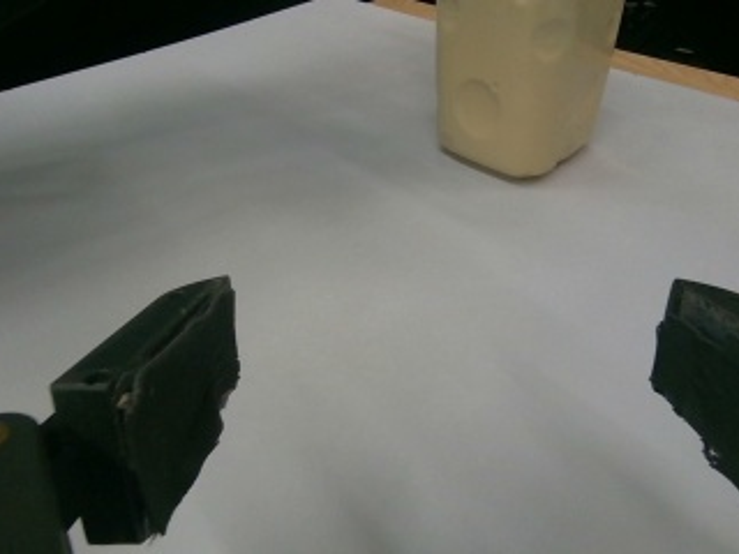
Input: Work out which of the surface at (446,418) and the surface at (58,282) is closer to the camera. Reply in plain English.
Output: That would be the surface at (446,418).
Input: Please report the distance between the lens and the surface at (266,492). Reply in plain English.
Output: Its depth is about 6.9 in.
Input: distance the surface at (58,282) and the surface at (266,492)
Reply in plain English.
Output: Close to 6.7 in.
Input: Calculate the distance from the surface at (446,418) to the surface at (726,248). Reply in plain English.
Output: Roughly 6.8 in in a straight line.
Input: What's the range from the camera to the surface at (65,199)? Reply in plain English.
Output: I'd estimate 12.8 in.
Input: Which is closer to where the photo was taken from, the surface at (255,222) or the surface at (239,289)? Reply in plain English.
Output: The surface at (239,289) is nearer.
